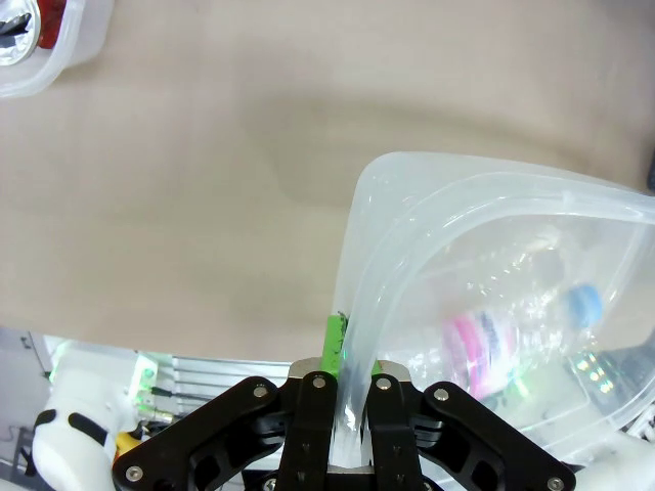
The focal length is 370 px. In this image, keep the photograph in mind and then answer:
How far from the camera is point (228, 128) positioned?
278 millimetres

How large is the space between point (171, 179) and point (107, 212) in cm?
7.0

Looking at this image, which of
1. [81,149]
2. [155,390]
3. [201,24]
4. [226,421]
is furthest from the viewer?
[155,390]

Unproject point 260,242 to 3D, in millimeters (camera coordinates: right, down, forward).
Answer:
(-60, -7, 329)

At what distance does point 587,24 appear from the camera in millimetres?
267

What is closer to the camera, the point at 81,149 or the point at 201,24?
the point at 201,24

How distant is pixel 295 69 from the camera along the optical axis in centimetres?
26.5

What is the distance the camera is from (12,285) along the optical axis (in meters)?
0.303

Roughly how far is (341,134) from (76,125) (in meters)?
0.229

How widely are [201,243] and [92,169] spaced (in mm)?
121

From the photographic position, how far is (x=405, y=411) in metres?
0.096

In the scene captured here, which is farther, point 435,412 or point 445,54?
point 445,54

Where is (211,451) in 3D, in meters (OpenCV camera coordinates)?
(-0.031, 0.053, 0.085)

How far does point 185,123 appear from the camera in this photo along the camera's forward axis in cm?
27.0

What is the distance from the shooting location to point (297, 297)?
361 mm

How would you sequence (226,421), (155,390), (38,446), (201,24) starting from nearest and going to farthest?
1. (226,421)
2. (201,24)
3. (38,446)
4. (155,390)

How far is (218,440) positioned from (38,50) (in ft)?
1.095

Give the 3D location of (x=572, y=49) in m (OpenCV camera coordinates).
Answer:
(0.250, -0.206, 0.280)

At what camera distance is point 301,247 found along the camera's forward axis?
337mm

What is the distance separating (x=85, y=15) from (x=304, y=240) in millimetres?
281

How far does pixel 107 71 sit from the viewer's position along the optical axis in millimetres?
237

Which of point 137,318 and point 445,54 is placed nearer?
point 445,54

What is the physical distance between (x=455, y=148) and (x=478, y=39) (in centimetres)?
10.4
